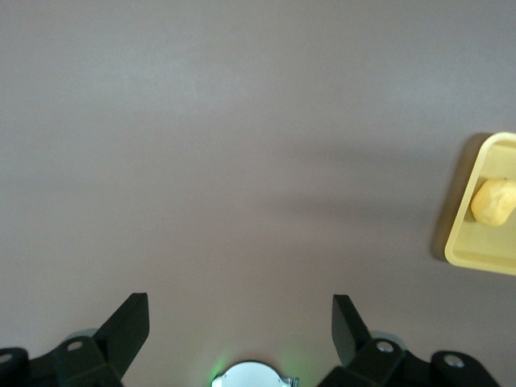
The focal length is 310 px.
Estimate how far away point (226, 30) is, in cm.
53.7
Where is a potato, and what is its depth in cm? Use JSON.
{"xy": [493, 203], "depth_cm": 54.9}
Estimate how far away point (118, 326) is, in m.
0.12
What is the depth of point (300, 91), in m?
0.56
